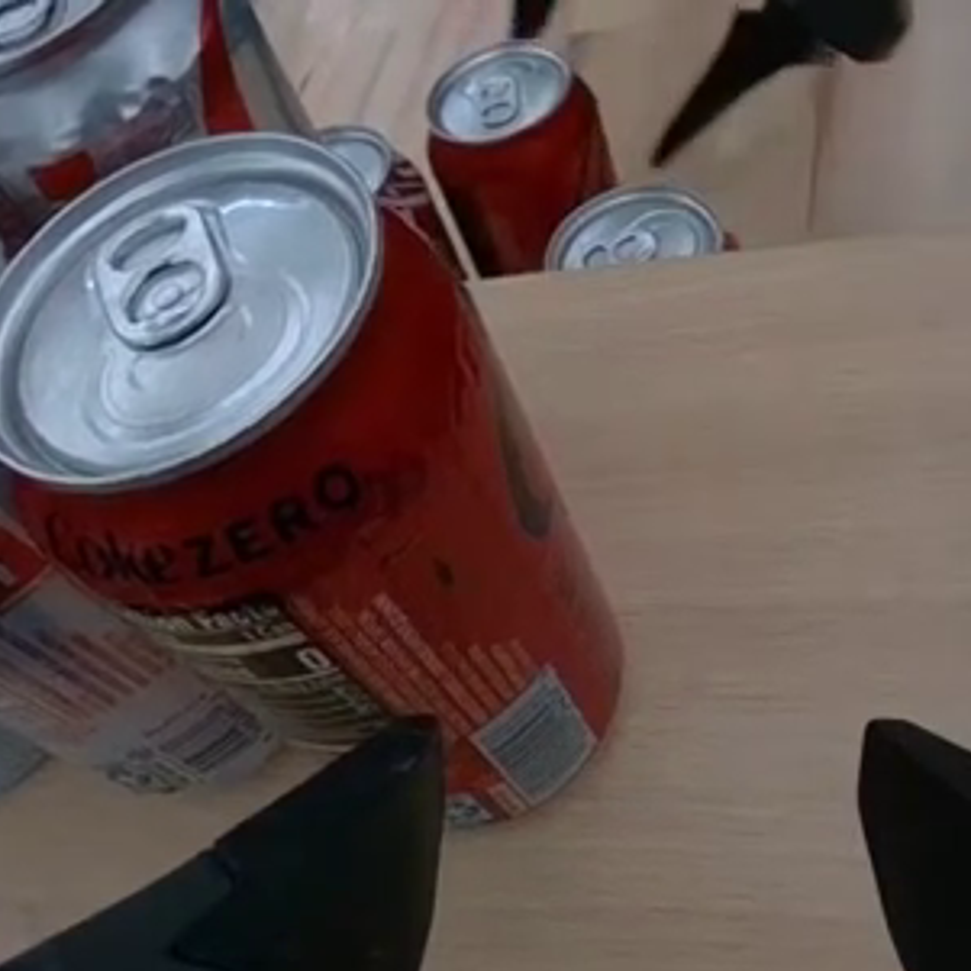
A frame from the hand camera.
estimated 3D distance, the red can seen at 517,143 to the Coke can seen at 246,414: 28.0cm
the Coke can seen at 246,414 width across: 5.4cm
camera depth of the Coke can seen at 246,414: 10.8cm
